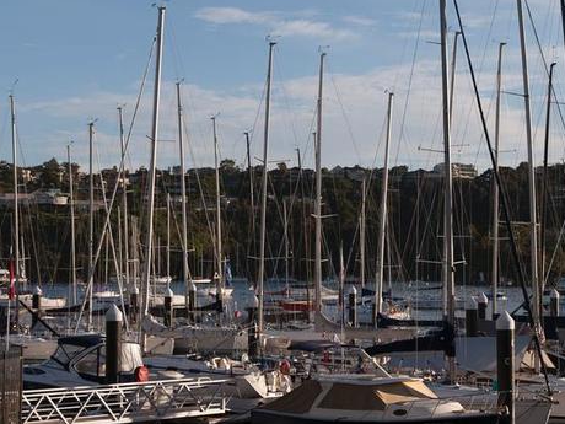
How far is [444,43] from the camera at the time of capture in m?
44.9

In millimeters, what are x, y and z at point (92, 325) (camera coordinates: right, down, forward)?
(-12522, 7449, 76735)

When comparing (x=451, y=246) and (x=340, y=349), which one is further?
(x=340, y=349)

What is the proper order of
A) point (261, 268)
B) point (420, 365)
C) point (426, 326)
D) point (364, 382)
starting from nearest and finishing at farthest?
point (364, 382)
point (420, 365)
point (261, 268)
point (426, 326)

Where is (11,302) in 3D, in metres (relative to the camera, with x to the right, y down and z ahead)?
(-16.23, 5.43, 69.79)

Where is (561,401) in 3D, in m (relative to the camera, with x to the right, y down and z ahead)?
(9.95, 6.73, 40.64)

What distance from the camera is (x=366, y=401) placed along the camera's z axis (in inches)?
1441

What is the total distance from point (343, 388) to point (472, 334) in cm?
1093

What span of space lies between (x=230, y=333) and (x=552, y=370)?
2288 cm

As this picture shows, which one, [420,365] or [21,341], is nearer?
[420,365]

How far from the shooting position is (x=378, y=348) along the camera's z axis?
48.9 metres

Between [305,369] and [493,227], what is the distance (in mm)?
17160

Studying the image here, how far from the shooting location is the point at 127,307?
74.4 m

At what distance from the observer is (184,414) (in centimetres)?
3983

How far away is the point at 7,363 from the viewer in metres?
30.5

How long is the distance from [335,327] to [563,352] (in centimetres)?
1874

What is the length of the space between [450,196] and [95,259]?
1482 inches

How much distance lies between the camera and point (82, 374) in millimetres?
45919

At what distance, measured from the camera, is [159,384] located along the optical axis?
40.1 m

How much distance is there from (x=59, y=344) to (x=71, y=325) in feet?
55.0

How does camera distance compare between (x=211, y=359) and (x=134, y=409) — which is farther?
(x=211, y=359)

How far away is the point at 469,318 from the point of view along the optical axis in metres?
47.7

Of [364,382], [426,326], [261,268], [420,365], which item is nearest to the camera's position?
[364,382]
